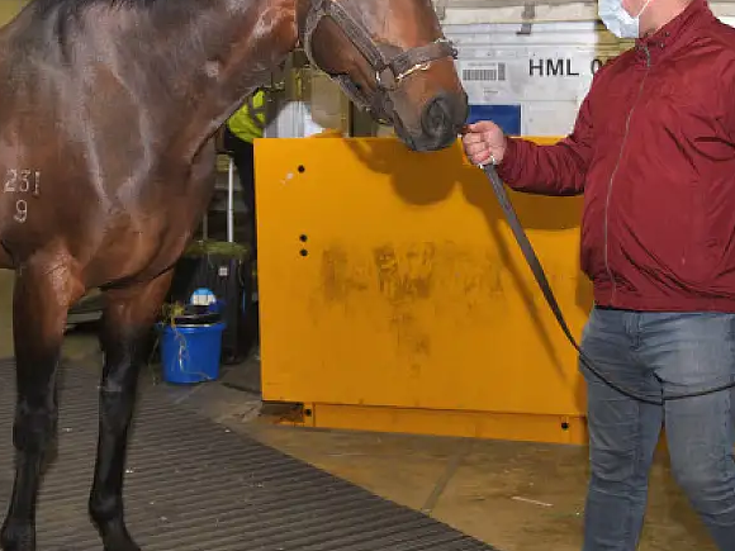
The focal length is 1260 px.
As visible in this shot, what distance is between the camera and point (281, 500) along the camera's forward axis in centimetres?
440

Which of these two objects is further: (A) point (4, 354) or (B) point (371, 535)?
(A) point (4, 354)

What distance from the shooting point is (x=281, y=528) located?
4.10 m

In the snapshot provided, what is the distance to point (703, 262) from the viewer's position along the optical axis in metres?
2.83

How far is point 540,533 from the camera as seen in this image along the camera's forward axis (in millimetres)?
4167

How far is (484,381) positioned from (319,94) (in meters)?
1.87

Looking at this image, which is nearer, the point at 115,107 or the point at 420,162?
the point at 115,107

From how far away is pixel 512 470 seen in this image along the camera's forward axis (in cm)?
486

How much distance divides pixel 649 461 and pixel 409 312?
2.11 metres

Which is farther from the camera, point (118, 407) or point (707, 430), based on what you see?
point (118, 407)

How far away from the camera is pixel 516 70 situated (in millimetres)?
6293

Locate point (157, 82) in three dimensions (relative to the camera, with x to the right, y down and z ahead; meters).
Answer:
(-0.55, -0.51, 3.26)

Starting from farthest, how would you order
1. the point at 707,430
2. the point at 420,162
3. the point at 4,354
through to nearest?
the point at 4,354
the point at 420,162
the point at 707,430

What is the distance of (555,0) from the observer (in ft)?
19.6

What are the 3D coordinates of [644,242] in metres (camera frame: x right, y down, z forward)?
(0.62, -0.08, 2.88)

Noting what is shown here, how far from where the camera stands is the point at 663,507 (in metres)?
4.43

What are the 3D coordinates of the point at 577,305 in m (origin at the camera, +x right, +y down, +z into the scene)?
(0.83, 0.12, 5.08)

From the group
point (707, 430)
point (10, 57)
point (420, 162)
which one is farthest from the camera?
point (420, 162)

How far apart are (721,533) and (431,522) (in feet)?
4.58

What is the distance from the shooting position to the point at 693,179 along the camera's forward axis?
2839 mm

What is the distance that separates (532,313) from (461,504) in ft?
3.20

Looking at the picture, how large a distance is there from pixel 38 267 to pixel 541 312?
7.80 feet

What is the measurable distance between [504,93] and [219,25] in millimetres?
3313
